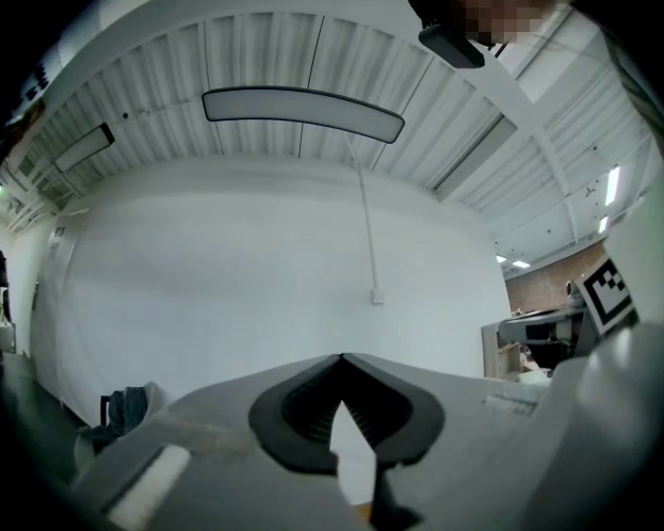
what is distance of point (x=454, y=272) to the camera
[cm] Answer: 119.9 centimeters.
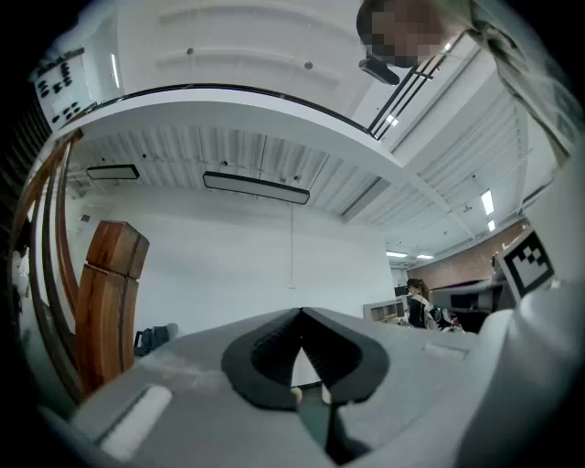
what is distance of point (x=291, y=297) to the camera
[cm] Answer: 155.5 centimeters.
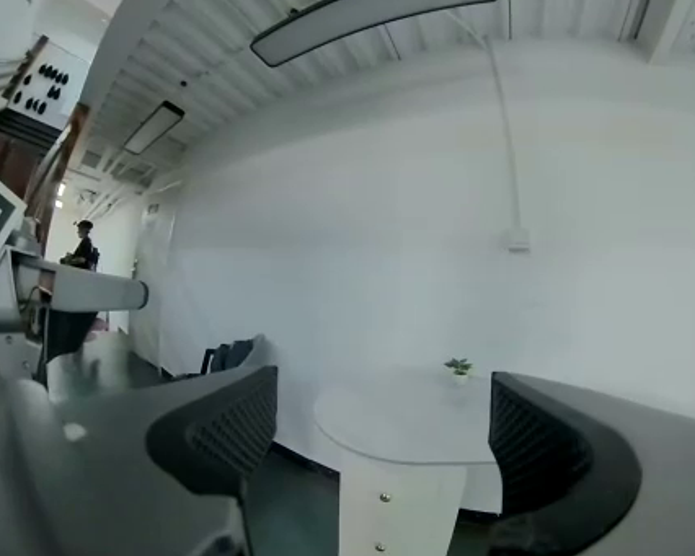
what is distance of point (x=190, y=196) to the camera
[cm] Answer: 218.7 centimeters.
